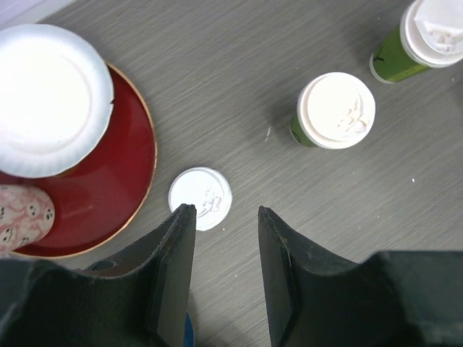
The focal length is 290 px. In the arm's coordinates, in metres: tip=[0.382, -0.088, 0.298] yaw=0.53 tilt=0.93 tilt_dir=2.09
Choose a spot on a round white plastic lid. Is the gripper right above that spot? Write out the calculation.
Round white plastic lid: at (201, 187)
Going straight down, the gripper lands at: (225, 196)
Gap right in the image ≈ -0.034 m
Gap up in the image ≈ 0.013 m
Image right, in the arm's axes = (cos(yaw), sin(yaw)) = (cos(0.53), sin(0.53)) = (0.863, 0.506)
Image up, in the arm's axes = (-sin(yaw), cos(yaw)) = (-0.506, 0.863)
Move = gap right * image right + gap up * image up = -0.034 * (0.863, 0.506) + 0.013 * (-0.506, 0.863) = (-0.036, -0.006) m
Target = tip + move = (0.382, -0.088) + (-0.036, -0.006) = (0.346, -0.094) m
Length of the move = sqrt((-0.036)^2 + (-0.006)^2) = 0.036 m
Lined up (within 0.02 m)? 0.036 >= 0.02, so no
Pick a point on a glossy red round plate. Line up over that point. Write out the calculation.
Glossy red round plate: at (98, 195)
Going straight down, the gripper lands at: (225, 196)
Gap right in the image ≈ -0.188 m
Gap up in the image ≈ 0.001 m
Image right, in the arm's axes = (cos(yaw), sin(yaw)) = (cos(0.53), sin(0.53)) = (0.863, 0.506)
Image up, in the arm's axes = (-sin(yaw), cos(yaw)) = (-0.506, 0.863)
Move = gap right * image right + gap up * image up = -0.188 * (0.863, 0.506) + 0.001 * (-0.506, 0.863) = (-0.163, -0.094) m
Target = tip + move = (0.382, -0.088) + (-0.163, -0.094) = (0.219, -0.182) m
Length of the move = sqrt((-0.163)^2 + (-0.094)^2) = 0.188 m
Already lined up (within 0.02 m)? 0.188 >= 0.02, so no
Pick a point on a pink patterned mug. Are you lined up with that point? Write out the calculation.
Pink patterned mug: at (26, 206)
Going straight down, the gripper lands at: (225, 196)
Gap right in the image ≈ -0.252 m
Gap up in the image ≈ -0.011 m
Image right, in the arm's axes = (cos(yaw), sin(yaw)) = (cos(0.53), sin(0.53)) = (0.863, 0.506)
Image up, in the arm's axes = (-sin(yaw), cos(yaw)) = (-0.506, 0.863)
Move = gap right * image right + gap up * image up = -0.252 * (0.863, 0.506) + (-0.011) * (-0.506, 0.863) = (-0.212, -0.137) m
Target = tip + move = (0.382, -0.088) + (-0.212, -0.137) = (0.170, -0.225) m
Length of the move = sqrt((-0.212)^2 + (-0.137)^2) = 0.252 m
Lined up (within 0.02 m)? 0.252 >= 0.02, so no
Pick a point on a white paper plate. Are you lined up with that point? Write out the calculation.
White paper plate: at (56, 90)
Going straight down, the gripper lands at: (225, 196)
Gap right in the image ≈ -0.239 m
Gap up in the image ≈ 0.150 m
Image right, in the arm's axes = (cos(yaw), sin(yaw)) = (cos(0.53), sin(0.53)) = (0.863, 0.506)
Image up, in the arm's axes = (-sin(yaw), cos(yaw)) = (-0.506, 0.863)
Move = gap right * image right + gap up * image up = -0.239 * (0.863, 0.506) + 0.150 * (-0.506, 0.863) = (-0.282, 0.009) m
Target = tip + move = (0.382, -0.088) + (-0.282, 0.009) = (0.100, -0.079) m
Length of the move = sqrt((-0.282)^2 + 0.009^2) = 0.282 m
Lined up (within 0.02 m)? 0.282 >= 0.02, so no
